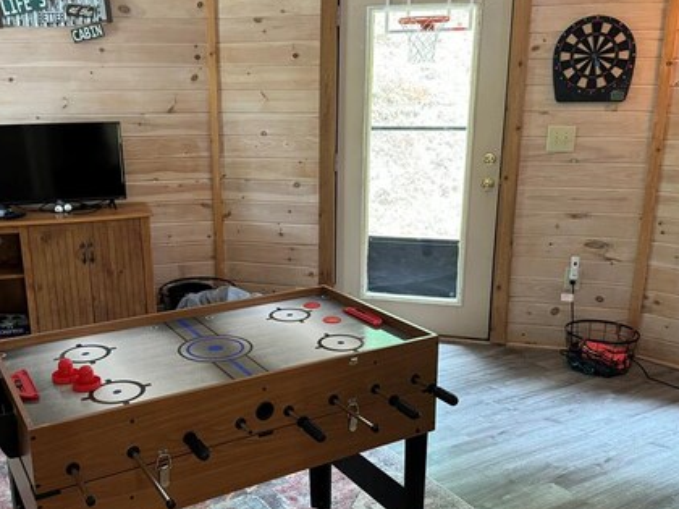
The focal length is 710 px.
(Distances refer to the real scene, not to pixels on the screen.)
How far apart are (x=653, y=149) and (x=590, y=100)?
390 millimetres

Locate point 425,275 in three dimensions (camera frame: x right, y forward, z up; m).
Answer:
(0.49, 4.17, -0.12)

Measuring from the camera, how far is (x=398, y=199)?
13.3 ft

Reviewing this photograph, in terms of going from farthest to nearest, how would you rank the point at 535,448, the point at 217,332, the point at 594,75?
the point at 594,75 > the point at 535,448 > the point at 217,332

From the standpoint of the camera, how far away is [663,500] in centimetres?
262

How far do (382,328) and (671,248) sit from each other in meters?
2.32

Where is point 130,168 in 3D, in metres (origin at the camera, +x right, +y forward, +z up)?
(-1.24, 4.12, 0.51)

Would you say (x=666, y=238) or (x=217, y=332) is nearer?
(x=217, y=332)

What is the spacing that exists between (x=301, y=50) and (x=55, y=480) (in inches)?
121

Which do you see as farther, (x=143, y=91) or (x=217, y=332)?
(x=143, y=91)

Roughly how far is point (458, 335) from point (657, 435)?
1.28 m

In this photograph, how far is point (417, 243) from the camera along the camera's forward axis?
13.5ft

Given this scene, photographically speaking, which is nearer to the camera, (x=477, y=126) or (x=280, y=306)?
(x=280, y=306)

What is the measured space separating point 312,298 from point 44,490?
1141 millimetres

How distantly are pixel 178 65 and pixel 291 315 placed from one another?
2.46 m

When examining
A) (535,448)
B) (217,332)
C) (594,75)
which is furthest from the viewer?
(594,75)

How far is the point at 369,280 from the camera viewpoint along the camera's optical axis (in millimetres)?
4242

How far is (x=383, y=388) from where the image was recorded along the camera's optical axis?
6.05 ft

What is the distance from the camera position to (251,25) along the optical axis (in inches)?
159

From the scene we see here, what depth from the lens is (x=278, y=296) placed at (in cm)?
230

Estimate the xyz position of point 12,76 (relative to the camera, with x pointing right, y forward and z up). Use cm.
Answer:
(-181, 380, 99)

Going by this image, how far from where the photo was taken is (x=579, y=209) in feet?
12.7

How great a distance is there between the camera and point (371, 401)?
183 cm
